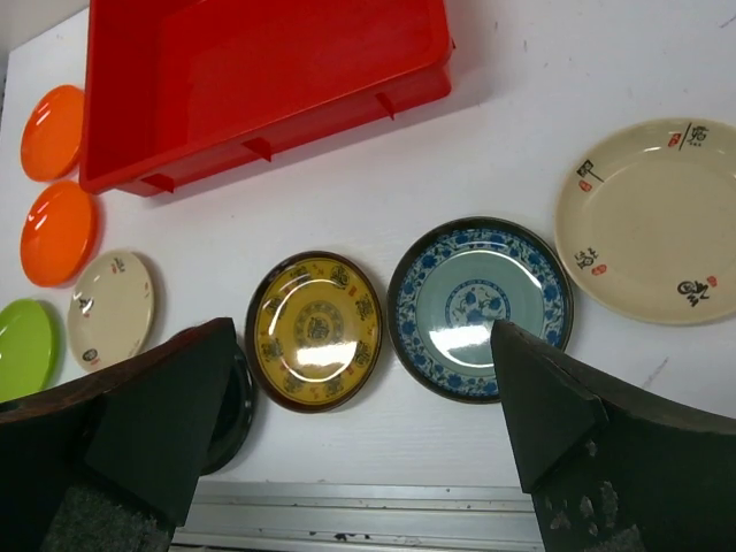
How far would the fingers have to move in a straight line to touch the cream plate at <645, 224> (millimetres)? Approx. 281 millimeters
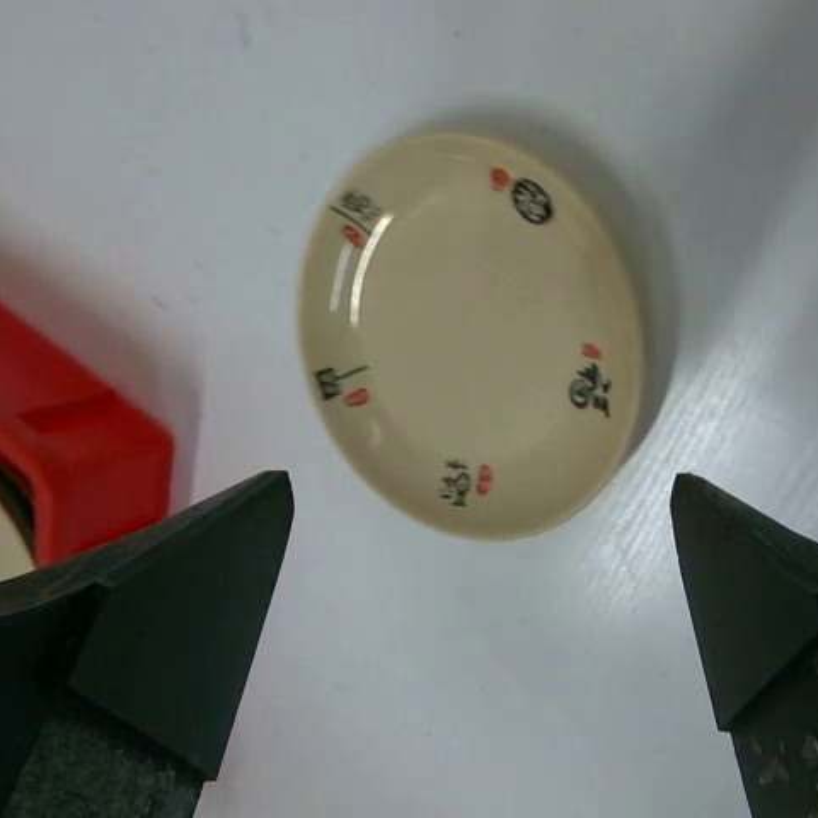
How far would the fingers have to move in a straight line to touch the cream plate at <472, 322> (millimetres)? Approx. 114 millimeters
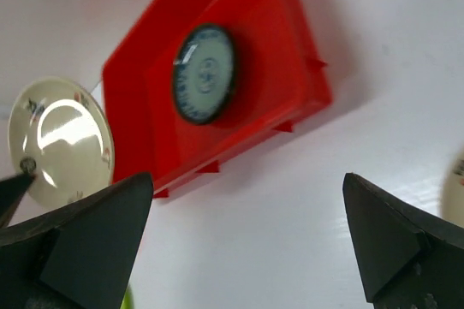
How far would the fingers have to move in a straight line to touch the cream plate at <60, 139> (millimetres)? Approx. 318 millimeters
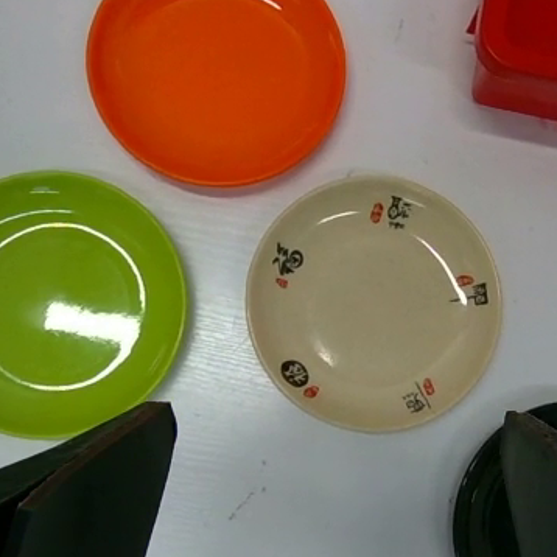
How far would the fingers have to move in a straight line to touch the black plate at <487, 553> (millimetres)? Approx. 243 millimeters
